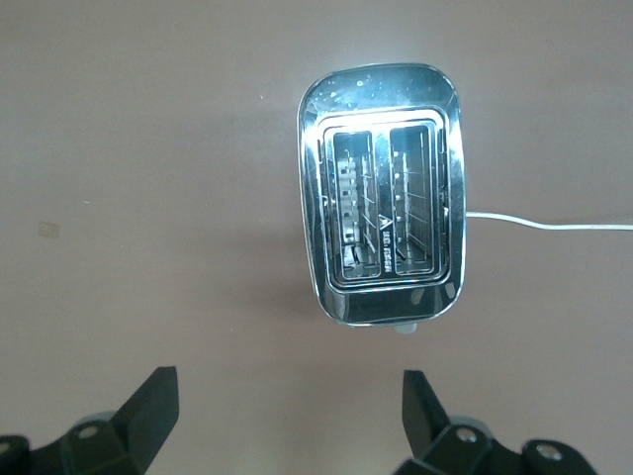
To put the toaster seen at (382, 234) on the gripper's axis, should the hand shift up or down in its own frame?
Up
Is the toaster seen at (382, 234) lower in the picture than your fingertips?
No
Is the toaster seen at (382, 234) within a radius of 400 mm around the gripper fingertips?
Yes
